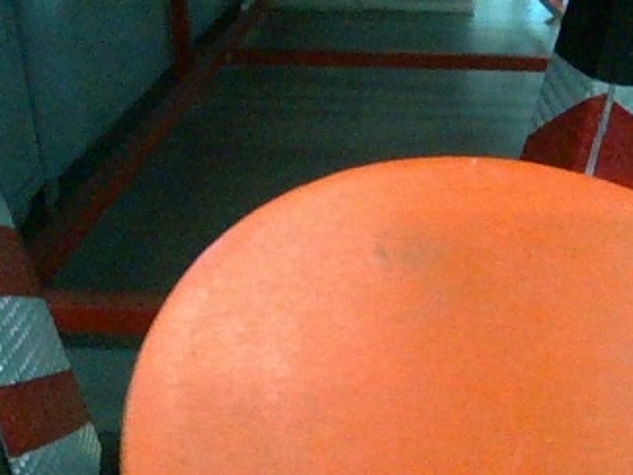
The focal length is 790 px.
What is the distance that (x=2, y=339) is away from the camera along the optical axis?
580 mm

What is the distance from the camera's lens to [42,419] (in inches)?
24.58

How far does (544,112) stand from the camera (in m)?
0.578

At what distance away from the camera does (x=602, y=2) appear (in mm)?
505

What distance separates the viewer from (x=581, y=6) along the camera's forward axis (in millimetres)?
539

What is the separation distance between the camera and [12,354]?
59.4cm
